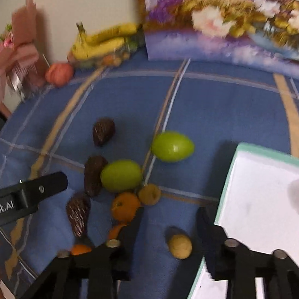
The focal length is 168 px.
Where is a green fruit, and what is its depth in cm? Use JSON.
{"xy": [121, 175], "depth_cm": 18.4}
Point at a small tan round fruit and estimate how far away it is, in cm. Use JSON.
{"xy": [180, 245], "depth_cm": 15.5}
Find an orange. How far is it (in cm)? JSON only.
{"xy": [126, 206], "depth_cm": 17.3}
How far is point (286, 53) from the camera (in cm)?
22.2
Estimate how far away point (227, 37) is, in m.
0.250
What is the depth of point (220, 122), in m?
0.229
